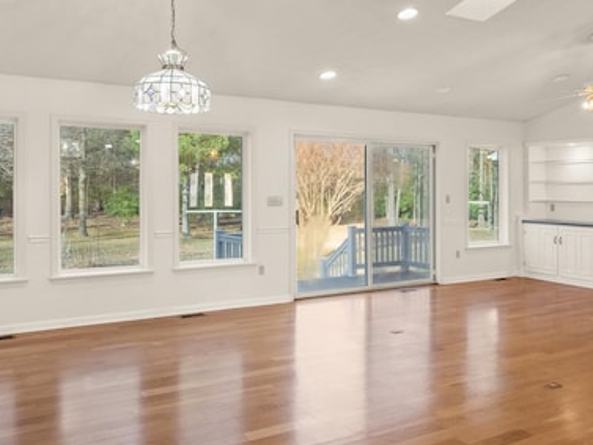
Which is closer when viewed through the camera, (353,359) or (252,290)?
(353,359)

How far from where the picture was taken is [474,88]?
706 cm

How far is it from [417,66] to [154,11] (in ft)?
10.2

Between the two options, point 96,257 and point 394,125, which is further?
point 394,125

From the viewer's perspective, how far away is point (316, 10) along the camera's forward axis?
4608 millimetres

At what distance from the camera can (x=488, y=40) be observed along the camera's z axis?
18.4ft

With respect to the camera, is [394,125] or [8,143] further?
[394,125]

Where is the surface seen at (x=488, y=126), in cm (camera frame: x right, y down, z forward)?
(306, -154, 856)

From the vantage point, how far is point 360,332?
5.43 m

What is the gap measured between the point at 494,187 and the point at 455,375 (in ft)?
17.9

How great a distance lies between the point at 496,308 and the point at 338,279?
2132mm

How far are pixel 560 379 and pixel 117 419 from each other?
313cm

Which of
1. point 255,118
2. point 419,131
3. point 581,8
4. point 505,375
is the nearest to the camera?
point 505,375

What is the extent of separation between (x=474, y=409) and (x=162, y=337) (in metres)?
3.01

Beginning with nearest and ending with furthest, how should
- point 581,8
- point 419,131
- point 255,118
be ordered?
point 581,8
point 255,118
point 419,131

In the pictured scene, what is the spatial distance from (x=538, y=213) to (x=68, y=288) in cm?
736

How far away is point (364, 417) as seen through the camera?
3365mm

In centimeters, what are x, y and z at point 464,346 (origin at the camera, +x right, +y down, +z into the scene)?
(152, 112, 490)

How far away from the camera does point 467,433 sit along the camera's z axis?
313 centimetres

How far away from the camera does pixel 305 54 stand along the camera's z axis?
5466 millimetres

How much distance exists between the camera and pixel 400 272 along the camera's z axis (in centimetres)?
802

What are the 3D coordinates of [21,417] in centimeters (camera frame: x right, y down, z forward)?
(-172, 121, 337)

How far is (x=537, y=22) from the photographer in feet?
17.4
